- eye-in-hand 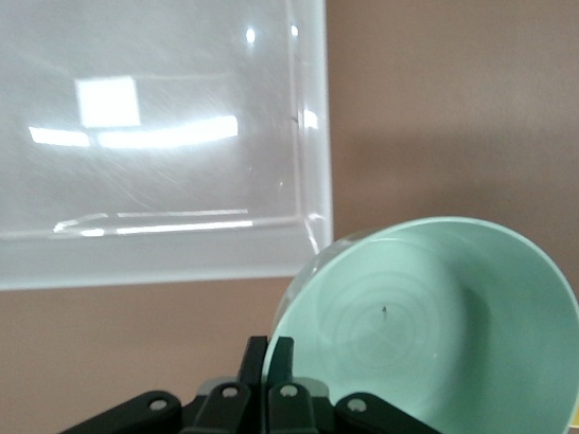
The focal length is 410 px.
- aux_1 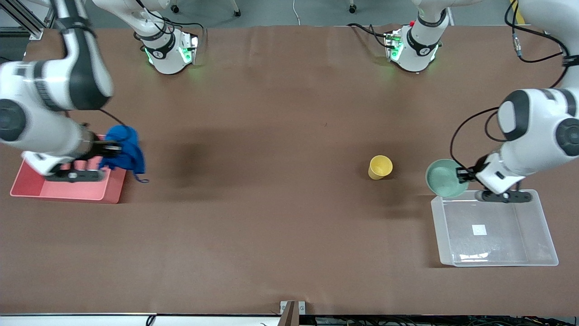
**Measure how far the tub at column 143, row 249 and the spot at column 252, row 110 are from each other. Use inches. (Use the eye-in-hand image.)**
5.4 in

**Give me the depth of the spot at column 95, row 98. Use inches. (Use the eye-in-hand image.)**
12.8 in

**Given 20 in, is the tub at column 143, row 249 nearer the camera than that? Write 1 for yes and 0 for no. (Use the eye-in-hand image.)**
1

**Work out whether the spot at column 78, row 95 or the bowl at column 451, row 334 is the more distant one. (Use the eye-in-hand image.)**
the spot at column 78, row 95

